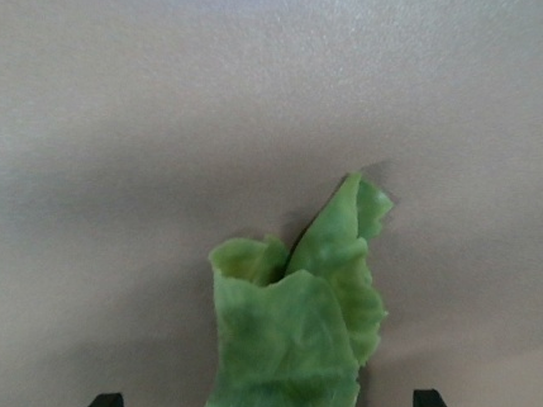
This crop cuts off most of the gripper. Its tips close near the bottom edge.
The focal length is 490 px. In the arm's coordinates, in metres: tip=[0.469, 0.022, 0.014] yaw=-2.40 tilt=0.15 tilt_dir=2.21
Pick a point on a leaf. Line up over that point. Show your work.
Leaf: at (289, 372)
Spot straight below the gripper: (271, 390)
Error right in the image ≈ 0.006 m
Error up in the image ≈ 0.008 m
Image right, in the arm's axes = (cos(yaw), sin(yaw)) = (cos(-2.40), sin(-2.40)) = (-0.737, -0.675)
Image up, in the arm's axes = (-sin(yaw), cos(yaw)) = (0.675, -0.737)
Move = error right · image right + error up · image up = 0.006 · (-0.737, -0.675) + 0.008 · (0.675, -0.737) = (0.001, -0.010) m
Target = tip + move = (0.469, 0.022) + (0.001, -0.010) = (0.470, 0.012) m
Distance to move = √(0.001² + (-0.010)²) = 0.010 m
Lined up before the move (within 0.02 m)? 0.010 < 0.02, so yes
